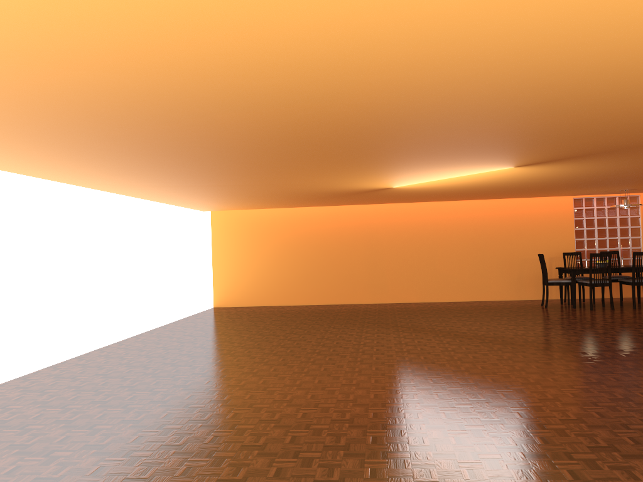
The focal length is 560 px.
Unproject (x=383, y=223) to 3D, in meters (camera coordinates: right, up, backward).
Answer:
(1.09, 0.31, -9.78)

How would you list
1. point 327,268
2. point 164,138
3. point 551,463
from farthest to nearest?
point 327,268 → point 164,138 → point 551,463

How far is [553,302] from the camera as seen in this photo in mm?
8938

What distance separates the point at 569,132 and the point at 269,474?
2.90 metres

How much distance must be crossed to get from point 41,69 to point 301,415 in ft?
7.46

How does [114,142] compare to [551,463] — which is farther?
[114,142]

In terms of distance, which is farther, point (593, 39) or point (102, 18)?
point (593, 39)

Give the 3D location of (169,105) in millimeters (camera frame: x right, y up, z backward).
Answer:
(-741, 664, -2722)

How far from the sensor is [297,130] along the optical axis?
3.39 meters

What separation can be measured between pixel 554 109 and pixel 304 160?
2.04 meters

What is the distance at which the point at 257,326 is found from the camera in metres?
7.30

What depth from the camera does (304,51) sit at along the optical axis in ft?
6.72

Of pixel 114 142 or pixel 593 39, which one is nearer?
pixel 593 39

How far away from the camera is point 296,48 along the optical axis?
2.01 m

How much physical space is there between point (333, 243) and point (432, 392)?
6.23m

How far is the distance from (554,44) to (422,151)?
2241mm

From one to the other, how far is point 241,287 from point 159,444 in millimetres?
7175

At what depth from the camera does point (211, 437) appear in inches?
117

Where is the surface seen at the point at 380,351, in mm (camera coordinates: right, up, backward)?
(559, -1044, -5247)

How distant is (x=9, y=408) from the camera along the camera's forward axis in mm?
3678

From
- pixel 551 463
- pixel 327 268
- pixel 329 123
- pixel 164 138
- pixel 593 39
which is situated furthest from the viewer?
pixel 327 268

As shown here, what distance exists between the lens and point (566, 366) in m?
4.36

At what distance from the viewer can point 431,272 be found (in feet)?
31.8
